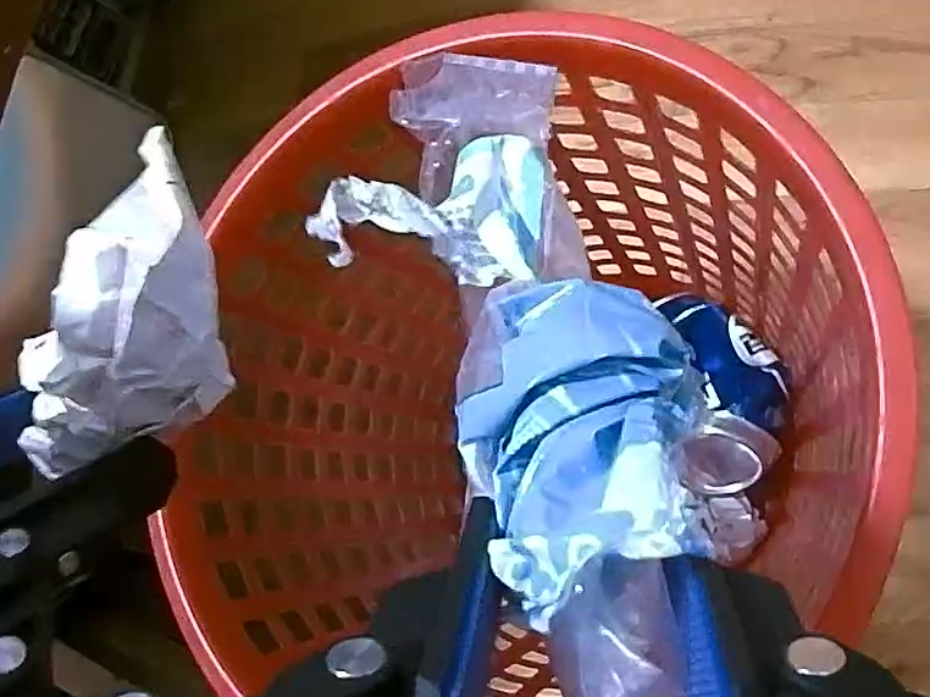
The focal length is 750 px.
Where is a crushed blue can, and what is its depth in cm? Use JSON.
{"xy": [730, 458], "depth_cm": 37.1}
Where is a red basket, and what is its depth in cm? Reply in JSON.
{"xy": [322, 480], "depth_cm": 33.6}
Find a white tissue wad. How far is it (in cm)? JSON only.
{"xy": [133, 353], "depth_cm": 12.8}
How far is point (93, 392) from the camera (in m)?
0.129
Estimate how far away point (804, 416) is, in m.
0.337
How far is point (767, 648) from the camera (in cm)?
8.2
